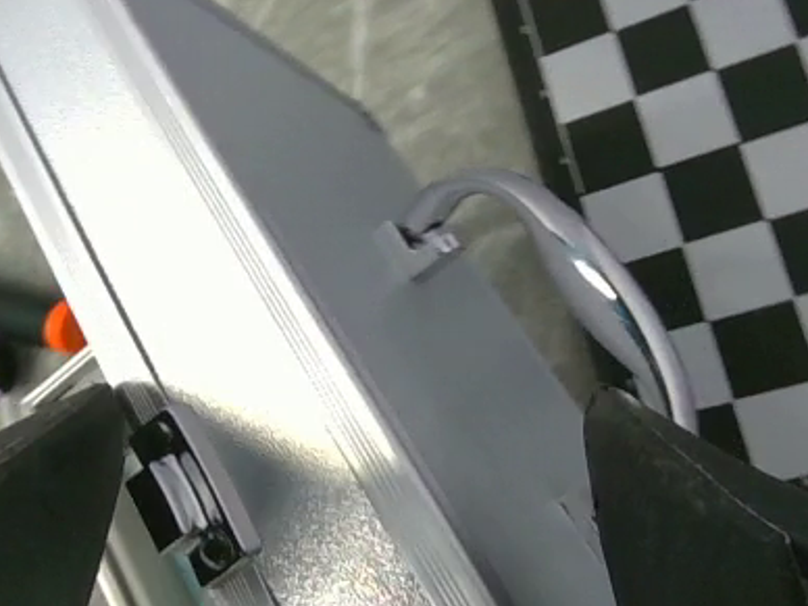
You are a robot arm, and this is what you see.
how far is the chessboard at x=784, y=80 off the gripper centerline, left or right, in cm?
17.9 cm to the right.
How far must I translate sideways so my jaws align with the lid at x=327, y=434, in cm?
0.3 cm to the left.
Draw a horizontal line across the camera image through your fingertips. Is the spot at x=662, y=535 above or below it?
Below.
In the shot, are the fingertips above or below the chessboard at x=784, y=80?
Below.
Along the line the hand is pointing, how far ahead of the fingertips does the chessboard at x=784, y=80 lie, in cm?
22.2 cm.
